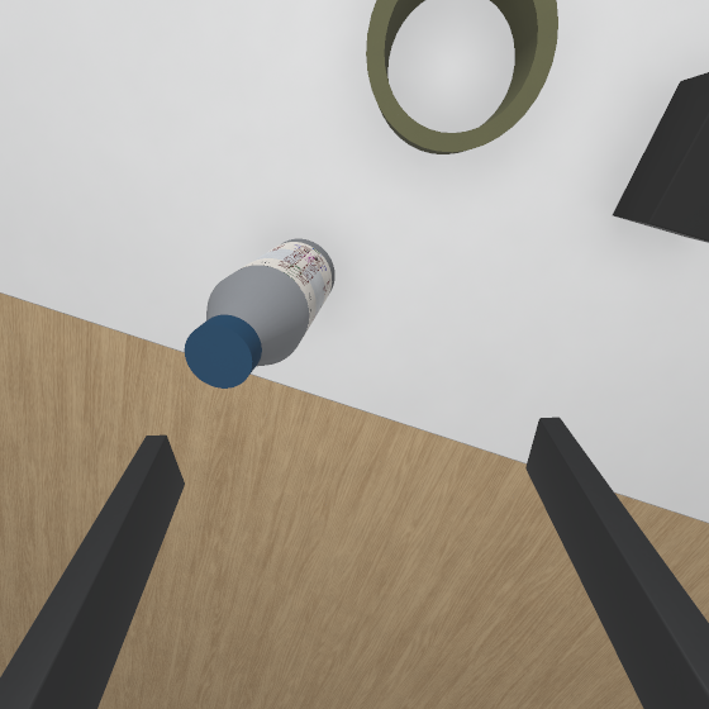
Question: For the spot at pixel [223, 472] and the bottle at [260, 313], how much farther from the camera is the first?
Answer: Something like 1.040 m.

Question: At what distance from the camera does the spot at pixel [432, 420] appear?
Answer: Maybe 0.358 m.

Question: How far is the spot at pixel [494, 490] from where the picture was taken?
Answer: It's 1.149 m away.

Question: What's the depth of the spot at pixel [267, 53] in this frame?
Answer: Estimated at 0.262 m.

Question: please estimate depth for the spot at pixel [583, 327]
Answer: Estimated at 0.310 m.

